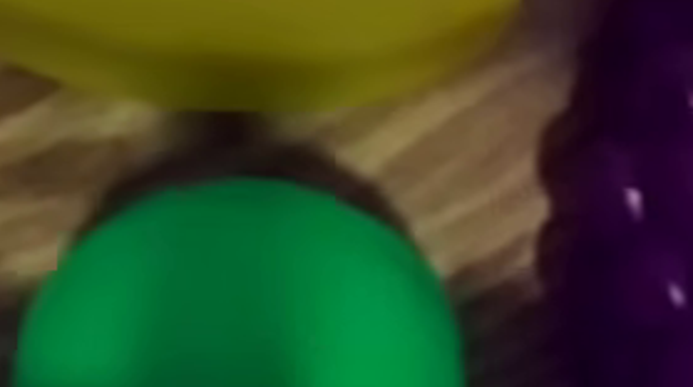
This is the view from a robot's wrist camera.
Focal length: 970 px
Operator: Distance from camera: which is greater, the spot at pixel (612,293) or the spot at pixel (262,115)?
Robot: The spot at pixel (262,115).
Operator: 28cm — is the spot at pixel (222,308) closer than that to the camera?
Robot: Yes.
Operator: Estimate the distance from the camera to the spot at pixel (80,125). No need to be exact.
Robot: 16cm.
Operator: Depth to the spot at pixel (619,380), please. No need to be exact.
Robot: 14cm.
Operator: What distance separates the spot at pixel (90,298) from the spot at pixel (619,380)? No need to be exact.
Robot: 8cm.
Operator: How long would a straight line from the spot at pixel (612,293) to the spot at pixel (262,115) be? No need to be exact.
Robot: 7cm.
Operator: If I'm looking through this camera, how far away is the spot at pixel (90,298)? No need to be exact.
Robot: 12cm.
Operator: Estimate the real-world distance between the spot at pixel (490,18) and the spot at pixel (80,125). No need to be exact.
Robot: 7cm.
